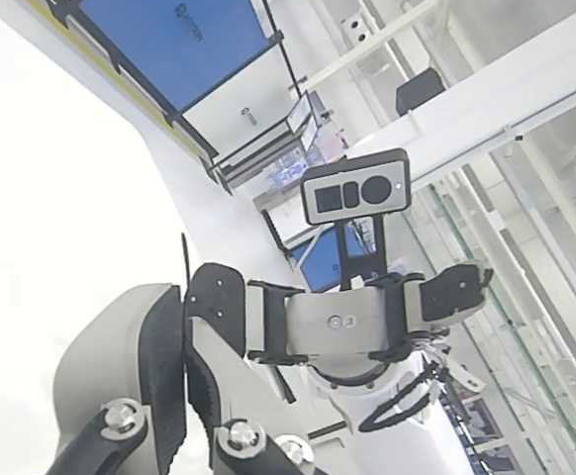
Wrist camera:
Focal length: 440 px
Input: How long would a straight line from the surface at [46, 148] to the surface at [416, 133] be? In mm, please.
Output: Approximately 3548 mm
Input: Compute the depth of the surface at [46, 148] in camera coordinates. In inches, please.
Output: Approximately 16 in
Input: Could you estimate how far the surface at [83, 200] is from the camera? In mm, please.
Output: Approximately 423 mm
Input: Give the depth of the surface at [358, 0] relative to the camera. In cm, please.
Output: Approximately 477 cm
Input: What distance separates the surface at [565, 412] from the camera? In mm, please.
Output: Approximately 4956 mm
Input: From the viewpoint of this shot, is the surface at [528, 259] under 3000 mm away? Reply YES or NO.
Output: NO
